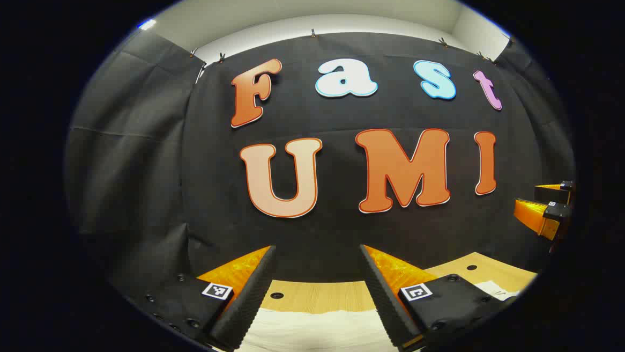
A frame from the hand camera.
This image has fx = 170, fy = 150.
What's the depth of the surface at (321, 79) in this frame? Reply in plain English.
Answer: It's 0.578m away.
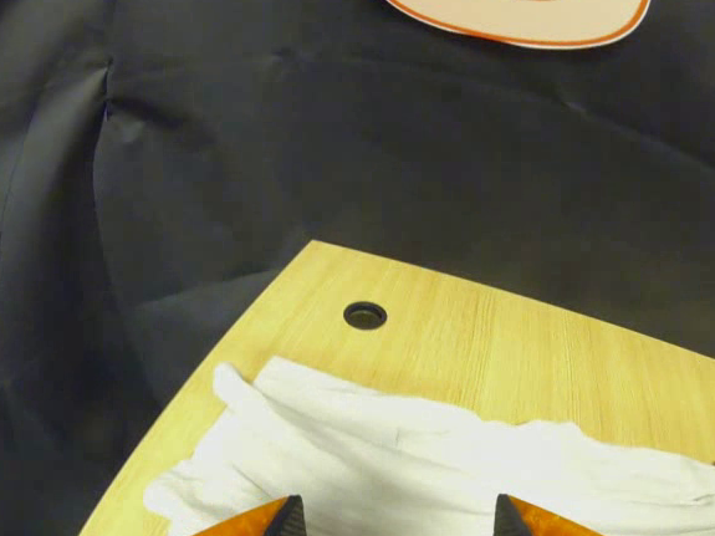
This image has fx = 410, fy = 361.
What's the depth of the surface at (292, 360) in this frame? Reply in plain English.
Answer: It's 0.436m away.
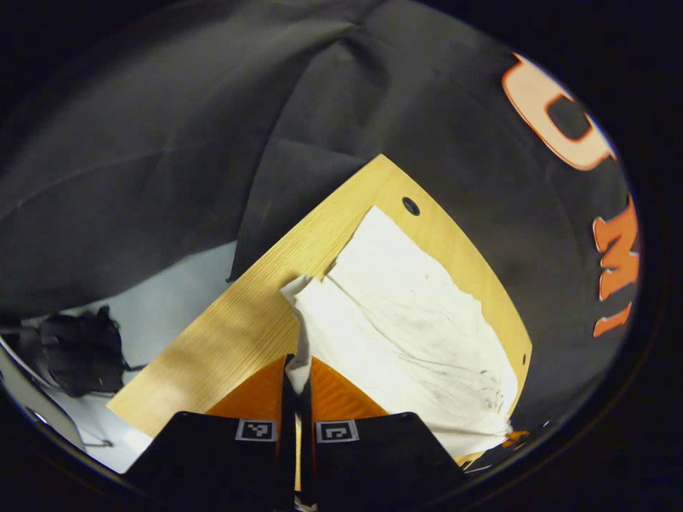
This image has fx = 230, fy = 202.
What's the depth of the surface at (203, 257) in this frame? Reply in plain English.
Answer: It's 0.872m away.
